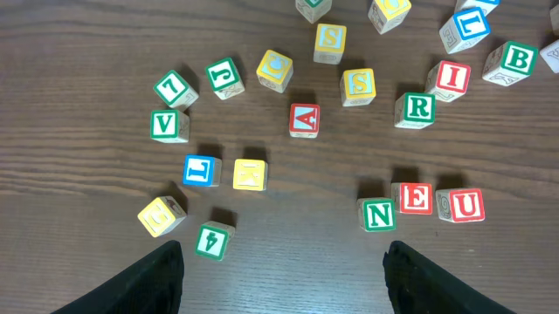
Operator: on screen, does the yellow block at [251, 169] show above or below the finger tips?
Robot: above
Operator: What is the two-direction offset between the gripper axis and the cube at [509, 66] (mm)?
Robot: right: 227 mm, up: 31 mm
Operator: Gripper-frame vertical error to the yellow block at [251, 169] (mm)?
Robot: down: 65 mm
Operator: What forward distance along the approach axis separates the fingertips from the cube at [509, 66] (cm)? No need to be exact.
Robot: 22 cm
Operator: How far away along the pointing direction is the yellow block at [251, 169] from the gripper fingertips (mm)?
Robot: 180 mm
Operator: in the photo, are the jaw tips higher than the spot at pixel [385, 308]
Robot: yes
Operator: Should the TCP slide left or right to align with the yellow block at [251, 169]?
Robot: left
